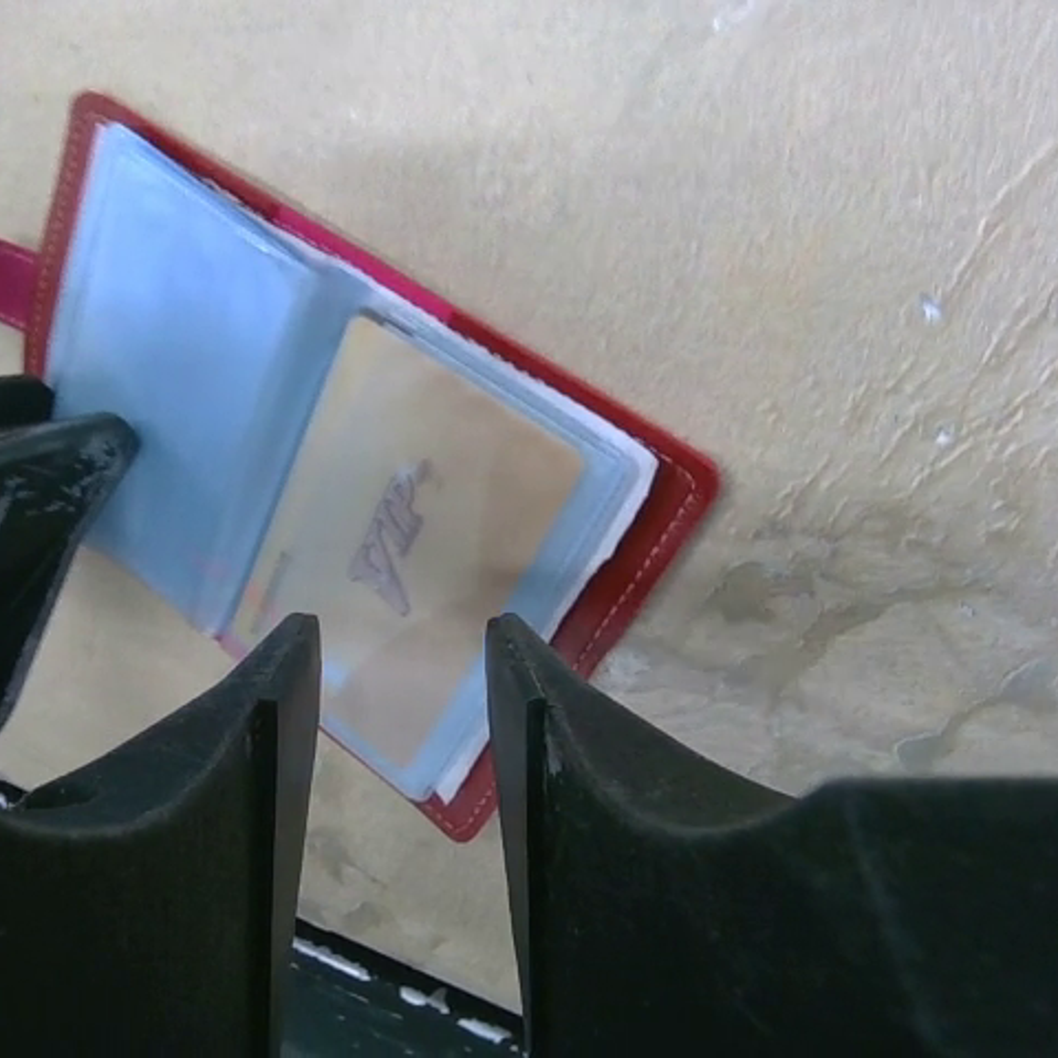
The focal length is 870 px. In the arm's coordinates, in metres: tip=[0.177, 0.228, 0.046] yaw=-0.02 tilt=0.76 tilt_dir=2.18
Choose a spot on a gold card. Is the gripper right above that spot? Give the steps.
Gold card: pixel (426, 494)
Spot straight below the gripper: (472, 583)
Error right in the image ~ -0.010 m
Error up in the image ~ 0.018 m
Image right, in the arm's axes = (cos(yaw), sin(yaw)) = (cos(-0.02), sin(-0.02)) = (1.000, -0.020)
Image up, in the arm's axes = (-sin(yaw), cos(yaw)) = (0.020, 1.000)
Move = error right * image right + error up * image up = -0.010 * (1.000, -0.020) + 0.018 * (0.020, 1.000) = (-0.010, 0.018) m
New position = tip + move = (0.177, 0.228) + (-0.010, 0.018) = (0.167, 0.246) m
Length of the move = sqrt((-0.010)**2 + 0.018**2) = 0.021 m
Lined up (within 0.02 m)? 0.021 >= 0.02, so no
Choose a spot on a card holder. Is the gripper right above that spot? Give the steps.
Card holder: pixel (190, 307)
Spot straight below the gripper: (472, 583)
Error right in the image ~ -0.063 m
Error up in the image ~ 0.053 m
Image right, in the arm's axes = (cos(yaw), sin(yaw)) = (cos(-0.02), sin(-0.02)) = (1.000, -0.020)
Image up, in the arm's axes = (-sin(yaw), cos(yaw)) = (0.020, 1.000)
Move = error right * image right + error up * image up = -0.063 * (1.000, -0.020) + 0.053 * (0.020, 1.000) = (-0.062, 0.054) m
New position = tip + move = (0.177, 0.228) + (-0.062, 0.054) = (0.115, 0.282) m
Length of the move = sqrt((-0.062)**2 + 0.054**2) = 0.082 m
Lined up (within 0.02 m)? 0.082 >= 0.02, so no
